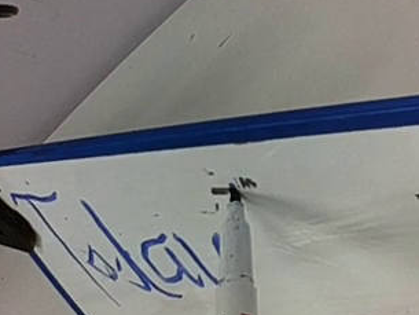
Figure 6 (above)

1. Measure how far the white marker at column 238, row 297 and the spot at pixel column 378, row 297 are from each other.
about 0.063 meters
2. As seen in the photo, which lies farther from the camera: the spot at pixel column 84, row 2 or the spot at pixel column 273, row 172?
the spot at pixel column 84, row 2
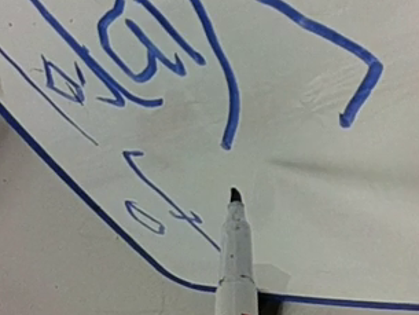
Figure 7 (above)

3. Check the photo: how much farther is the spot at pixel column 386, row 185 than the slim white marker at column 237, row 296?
about 0.030 meters
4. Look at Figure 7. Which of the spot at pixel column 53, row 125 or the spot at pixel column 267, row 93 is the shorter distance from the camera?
the spot at pixel column 267, row 93
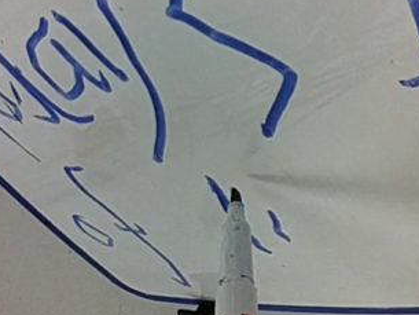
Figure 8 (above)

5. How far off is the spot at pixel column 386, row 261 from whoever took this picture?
about 0.162 meters
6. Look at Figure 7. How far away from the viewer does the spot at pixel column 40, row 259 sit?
about 0.397 meters
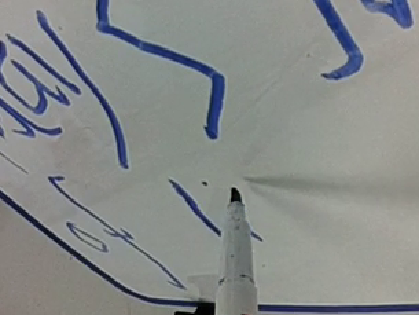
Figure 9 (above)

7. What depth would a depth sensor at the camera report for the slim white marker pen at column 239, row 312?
about 0.107 meters
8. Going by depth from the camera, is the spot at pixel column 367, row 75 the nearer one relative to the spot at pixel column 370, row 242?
yep
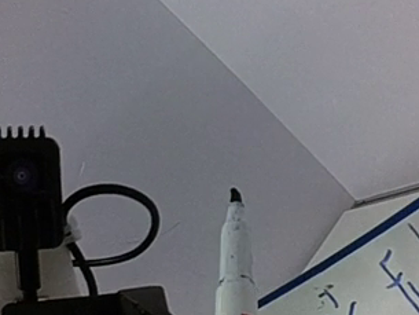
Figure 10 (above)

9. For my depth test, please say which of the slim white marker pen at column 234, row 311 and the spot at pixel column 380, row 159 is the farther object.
the spot at pixel column 380, row 159
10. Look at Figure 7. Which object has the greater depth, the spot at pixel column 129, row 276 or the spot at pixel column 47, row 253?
the spot at pixel column 47, row 253
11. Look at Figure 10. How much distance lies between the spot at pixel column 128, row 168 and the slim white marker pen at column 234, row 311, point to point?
about 0.813 meters
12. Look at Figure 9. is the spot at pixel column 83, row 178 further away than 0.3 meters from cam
nope
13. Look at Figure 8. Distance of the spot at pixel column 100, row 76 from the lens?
about 0.134 meters
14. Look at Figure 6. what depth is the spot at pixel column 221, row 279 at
about 0.113 meters
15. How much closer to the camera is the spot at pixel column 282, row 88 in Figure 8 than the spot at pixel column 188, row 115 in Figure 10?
0.854 meters
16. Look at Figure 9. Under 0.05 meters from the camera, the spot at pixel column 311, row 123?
nope
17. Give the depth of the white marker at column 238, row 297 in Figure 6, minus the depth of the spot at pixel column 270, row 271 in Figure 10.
-0.838 meters
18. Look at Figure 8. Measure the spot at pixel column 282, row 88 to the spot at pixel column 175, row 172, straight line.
about 0.057 meters
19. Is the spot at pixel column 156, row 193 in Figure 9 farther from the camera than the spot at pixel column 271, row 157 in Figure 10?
nope
